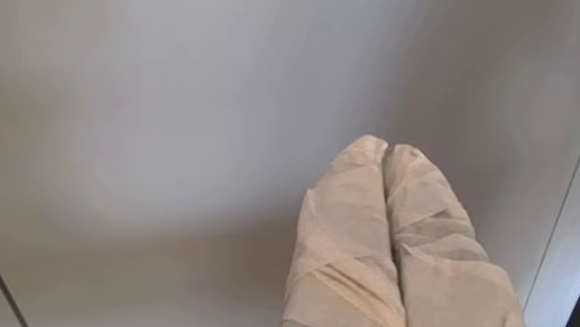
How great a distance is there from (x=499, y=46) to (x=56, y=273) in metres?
0.34

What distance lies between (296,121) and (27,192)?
17.6 centimetres

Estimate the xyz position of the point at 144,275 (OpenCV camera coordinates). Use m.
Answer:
(-0.111, 0.085, 0.552)

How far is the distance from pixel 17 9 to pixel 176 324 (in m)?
0.31

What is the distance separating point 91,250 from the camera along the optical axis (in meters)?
0.52

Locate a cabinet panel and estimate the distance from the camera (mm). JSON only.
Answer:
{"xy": [138, 20], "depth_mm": 403}

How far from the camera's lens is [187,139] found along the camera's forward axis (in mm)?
471

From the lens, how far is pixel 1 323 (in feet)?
1.78

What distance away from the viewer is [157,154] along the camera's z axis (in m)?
0.47

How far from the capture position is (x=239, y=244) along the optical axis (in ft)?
1.83

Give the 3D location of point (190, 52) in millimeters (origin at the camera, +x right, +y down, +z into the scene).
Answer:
(-58, -63, 426)

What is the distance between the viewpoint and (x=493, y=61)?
0.50 m

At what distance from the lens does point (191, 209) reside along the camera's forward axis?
1.695ft

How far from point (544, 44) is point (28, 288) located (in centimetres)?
40.0

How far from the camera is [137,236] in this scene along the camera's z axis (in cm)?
52.0

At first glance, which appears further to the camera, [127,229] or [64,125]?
[127,229]
